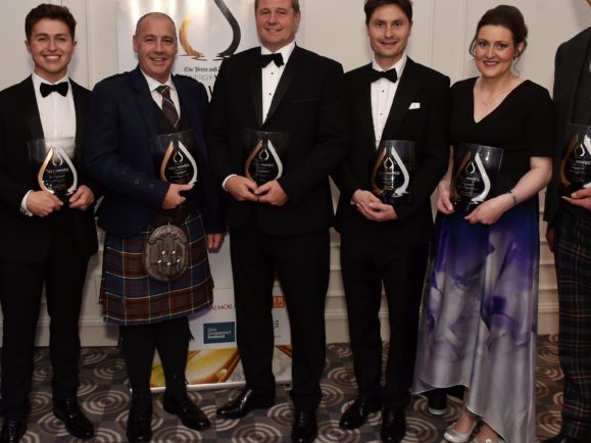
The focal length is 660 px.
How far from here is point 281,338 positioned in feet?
12.0

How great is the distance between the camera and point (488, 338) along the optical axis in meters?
2.87

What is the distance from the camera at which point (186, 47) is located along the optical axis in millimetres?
3614

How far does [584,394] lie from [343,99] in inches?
64.2

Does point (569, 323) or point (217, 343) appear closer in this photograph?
point (569, 323)

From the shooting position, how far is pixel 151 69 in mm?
2816

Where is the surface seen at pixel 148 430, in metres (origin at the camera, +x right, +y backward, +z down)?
(-0.68, -3.04, 0.96)

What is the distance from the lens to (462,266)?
2879mm

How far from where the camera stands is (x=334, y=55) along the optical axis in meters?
4.05

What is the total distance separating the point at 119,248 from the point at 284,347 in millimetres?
1211

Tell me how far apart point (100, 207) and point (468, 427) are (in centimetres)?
196

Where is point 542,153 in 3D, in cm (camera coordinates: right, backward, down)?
(99, -271, -27)

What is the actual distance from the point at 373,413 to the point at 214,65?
202 centimetres

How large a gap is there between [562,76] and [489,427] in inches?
61.2

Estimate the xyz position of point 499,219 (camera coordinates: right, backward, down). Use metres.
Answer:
(0.84, -2.78, -0.01)

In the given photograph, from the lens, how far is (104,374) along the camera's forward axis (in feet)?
12.4

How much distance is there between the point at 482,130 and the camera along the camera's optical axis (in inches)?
107

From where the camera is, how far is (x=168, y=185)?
2.74 meters

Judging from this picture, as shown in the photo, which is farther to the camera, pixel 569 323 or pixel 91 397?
pixel 91 397

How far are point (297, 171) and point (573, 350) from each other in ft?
4.59

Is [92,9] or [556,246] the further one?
[92,9]
